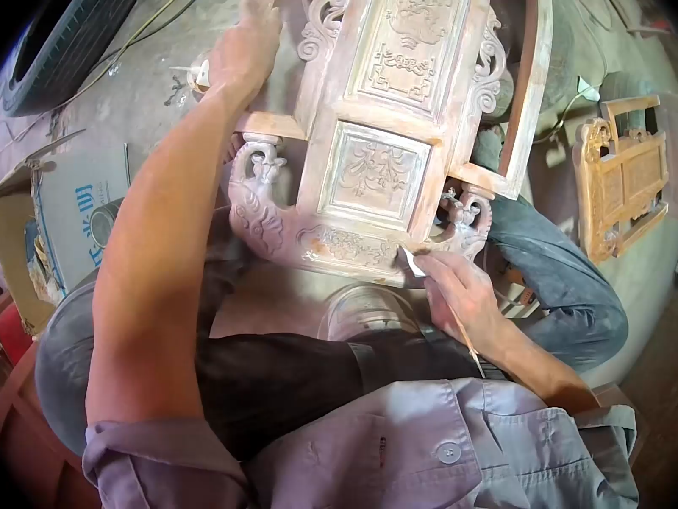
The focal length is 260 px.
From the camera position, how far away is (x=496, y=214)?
0.40m

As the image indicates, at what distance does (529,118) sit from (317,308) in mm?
568

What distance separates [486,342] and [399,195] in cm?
21.2

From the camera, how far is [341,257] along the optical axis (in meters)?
0.34

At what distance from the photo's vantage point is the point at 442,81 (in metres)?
0.25

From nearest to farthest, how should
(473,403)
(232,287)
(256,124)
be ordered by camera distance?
(473,403)
(256,124)
(232,287)

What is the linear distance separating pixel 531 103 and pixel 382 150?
242 mm

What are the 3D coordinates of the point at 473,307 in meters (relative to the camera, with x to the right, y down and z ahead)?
(0.143, 0.056, 0.248)

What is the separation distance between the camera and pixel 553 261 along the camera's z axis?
0.33 meters

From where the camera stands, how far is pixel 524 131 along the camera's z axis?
0.881ft

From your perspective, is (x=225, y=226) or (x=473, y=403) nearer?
(x=473, y=403)

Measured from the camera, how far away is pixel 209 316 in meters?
0.26

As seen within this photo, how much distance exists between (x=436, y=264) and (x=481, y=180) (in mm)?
139

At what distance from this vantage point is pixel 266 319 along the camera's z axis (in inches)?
24.77

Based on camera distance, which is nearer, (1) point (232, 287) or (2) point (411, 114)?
(2) point (411, 114)

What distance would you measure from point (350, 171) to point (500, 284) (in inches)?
21.58

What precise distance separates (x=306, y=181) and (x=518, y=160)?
297 mm

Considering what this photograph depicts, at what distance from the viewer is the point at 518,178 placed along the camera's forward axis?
29.7cm

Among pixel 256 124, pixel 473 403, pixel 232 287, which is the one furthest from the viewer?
pixel 232 287

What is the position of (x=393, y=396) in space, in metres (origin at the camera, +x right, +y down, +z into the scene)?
(0.045, 0.120, 0.193)

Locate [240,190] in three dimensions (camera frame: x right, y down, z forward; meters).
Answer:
(-0.125, -0.081, 0.305)

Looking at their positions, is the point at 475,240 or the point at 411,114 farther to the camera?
the point at 475,240

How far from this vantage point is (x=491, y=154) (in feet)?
1.33
